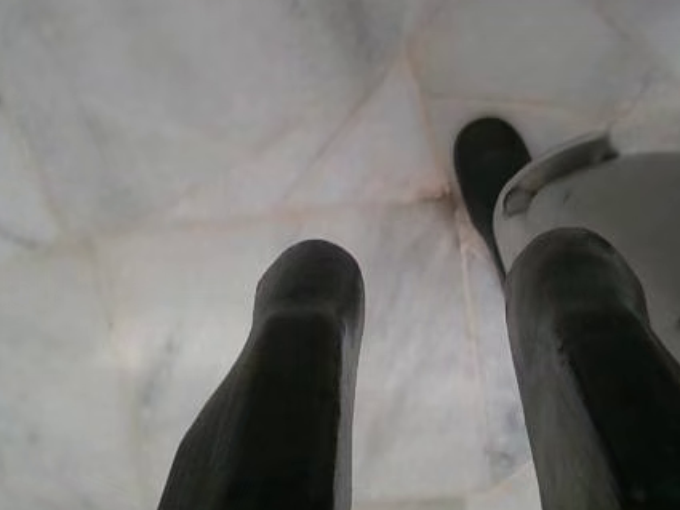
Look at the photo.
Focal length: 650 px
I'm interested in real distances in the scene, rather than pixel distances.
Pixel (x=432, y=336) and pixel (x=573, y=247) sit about 0.532 m from each other.
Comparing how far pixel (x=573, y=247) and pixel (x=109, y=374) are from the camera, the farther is pixel (x=109, y=374).
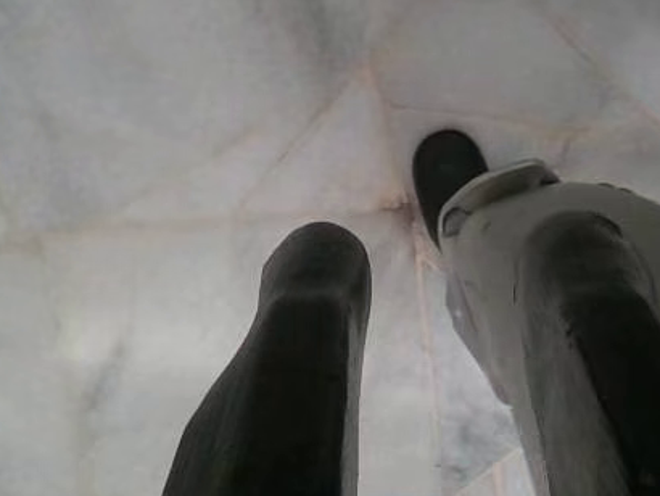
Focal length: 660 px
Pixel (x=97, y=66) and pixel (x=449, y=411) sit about 0.454 m from each other.
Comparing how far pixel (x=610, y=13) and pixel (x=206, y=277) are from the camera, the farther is pixel (x=206, y=277).
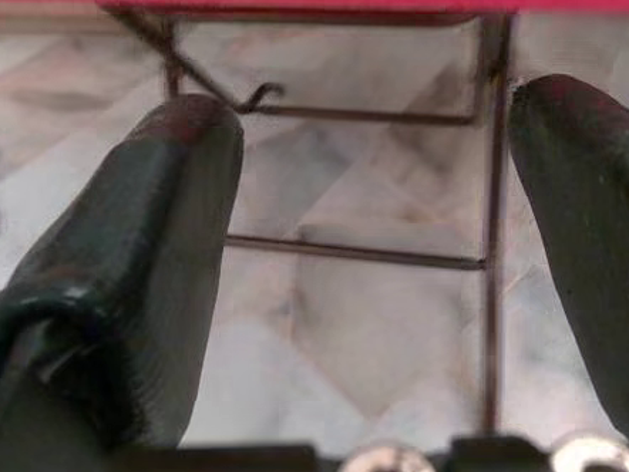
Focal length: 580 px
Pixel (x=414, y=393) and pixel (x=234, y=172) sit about 0.733 m from each other.
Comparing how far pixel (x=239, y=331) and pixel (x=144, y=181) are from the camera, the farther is pixel (x=239, y=331).
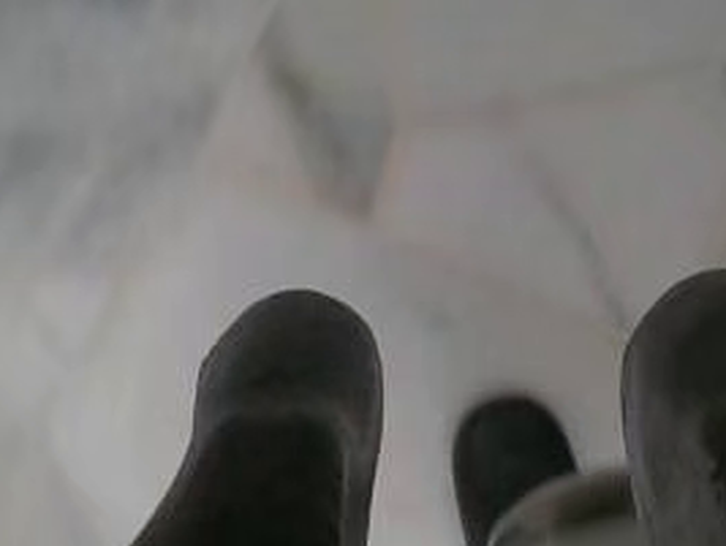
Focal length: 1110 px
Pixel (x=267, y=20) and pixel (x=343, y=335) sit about 0.513 m from each other.
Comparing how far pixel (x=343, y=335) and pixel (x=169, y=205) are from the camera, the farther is pixel (x=169, y=205).
